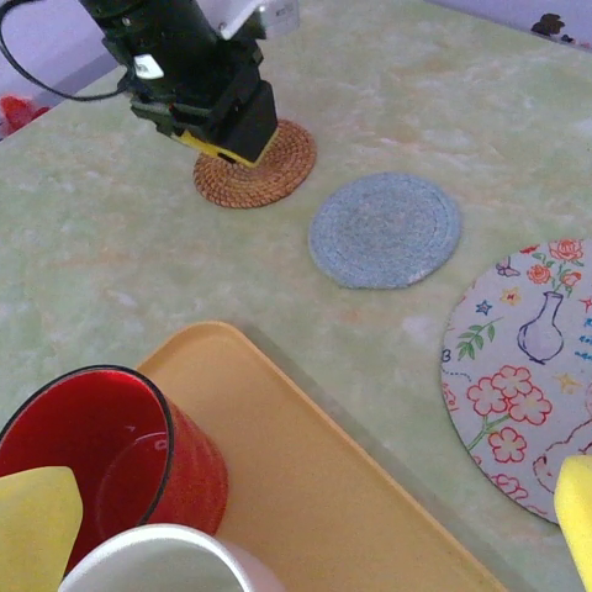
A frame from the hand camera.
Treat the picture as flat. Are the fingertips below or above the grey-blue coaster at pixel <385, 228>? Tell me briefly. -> In the picture, the fingertips are below the grey-blue coaster at pixel <385, 228>.
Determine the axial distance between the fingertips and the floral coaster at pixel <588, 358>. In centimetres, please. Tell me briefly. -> 16 centimetres along the approach axis.
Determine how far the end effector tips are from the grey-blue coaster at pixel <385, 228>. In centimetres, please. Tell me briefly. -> About 27 centimetres straight-line.
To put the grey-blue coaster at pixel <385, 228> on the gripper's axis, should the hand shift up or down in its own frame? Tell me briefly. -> It's down.
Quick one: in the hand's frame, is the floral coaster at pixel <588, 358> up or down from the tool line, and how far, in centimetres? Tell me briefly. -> Go 7 centimetres down.
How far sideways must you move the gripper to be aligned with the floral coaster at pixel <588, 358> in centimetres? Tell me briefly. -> Something like 16 centimetres right.
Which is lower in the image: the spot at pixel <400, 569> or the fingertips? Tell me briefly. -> In the image, the spot at pixel <400, 569> appears lower than the fingertips.
